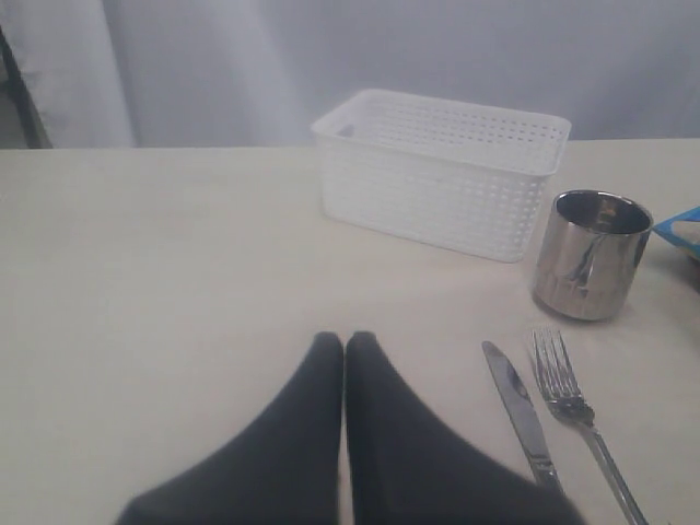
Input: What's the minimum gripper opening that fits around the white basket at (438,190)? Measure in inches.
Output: 7.8in
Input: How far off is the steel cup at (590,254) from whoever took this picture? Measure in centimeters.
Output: 37.7cm
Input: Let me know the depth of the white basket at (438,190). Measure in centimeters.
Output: 45.9cm
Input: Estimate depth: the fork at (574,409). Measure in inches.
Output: 13.4in
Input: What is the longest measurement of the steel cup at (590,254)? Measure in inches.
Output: 4.0in
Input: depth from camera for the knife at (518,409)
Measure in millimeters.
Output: 339mm
